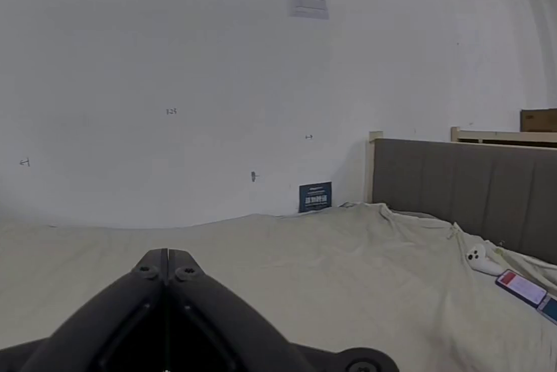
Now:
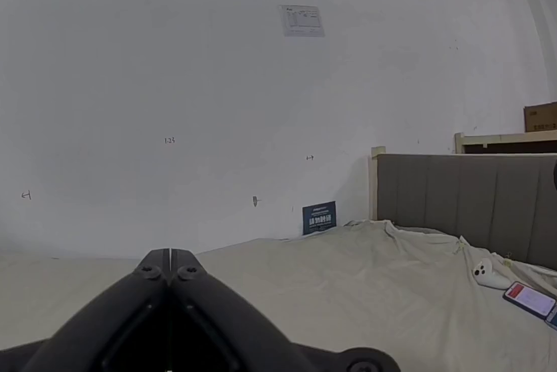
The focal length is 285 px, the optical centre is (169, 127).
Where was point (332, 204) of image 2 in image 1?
[328, 185]
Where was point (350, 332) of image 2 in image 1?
[348, 304]
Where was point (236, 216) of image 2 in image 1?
[233, 191]
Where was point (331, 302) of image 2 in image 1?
[328, 275]
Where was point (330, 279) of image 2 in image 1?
[326, 254]
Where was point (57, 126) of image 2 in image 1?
[59, 93]
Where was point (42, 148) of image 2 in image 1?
[43, 115]
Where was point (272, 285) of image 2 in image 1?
[270, 258]
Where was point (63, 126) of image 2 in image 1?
[65, 94]
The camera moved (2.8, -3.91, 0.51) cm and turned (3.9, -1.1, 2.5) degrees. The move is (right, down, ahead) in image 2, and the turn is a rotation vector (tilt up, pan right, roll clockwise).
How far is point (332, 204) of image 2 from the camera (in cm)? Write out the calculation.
Same point in image 1: (328, 185)
Lens distortion: too large to triangulate
Estimated depth ≈ 114.2 cm
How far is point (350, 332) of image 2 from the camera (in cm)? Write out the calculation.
Same point in image 1: (348, 304)
Lens distortion: too large to triangulate
Estimated depth ≈ 41.8 cm
